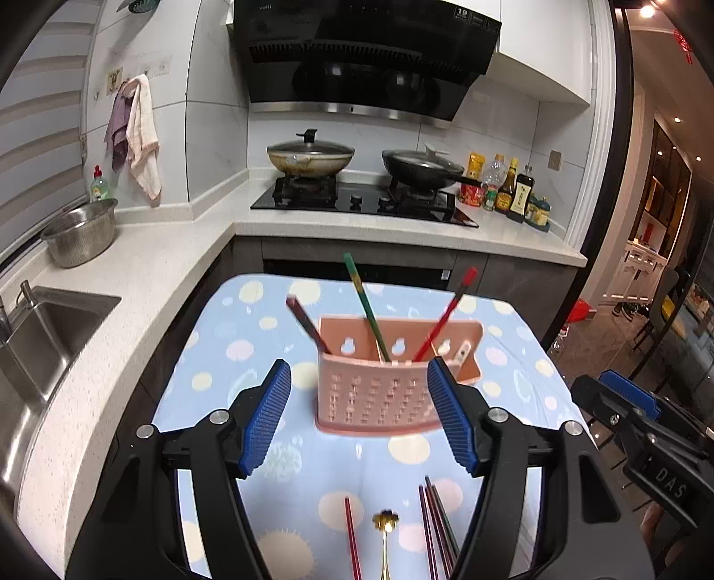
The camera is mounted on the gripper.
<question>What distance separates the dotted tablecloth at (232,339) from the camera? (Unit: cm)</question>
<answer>41.9</answer>
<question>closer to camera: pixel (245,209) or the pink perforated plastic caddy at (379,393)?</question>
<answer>pink perforated plastic caddy at (379,393)</answer>
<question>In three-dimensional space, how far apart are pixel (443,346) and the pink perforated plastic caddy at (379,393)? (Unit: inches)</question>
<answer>4.2</answer>
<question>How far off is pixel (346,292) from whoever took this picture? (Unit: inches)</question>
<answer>21.3</answer>
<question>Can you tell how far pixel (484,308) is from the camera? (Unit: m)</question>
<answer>0.574</answer>
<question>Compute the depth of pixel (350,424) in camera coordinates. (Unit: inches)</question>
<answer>12.0</answer>
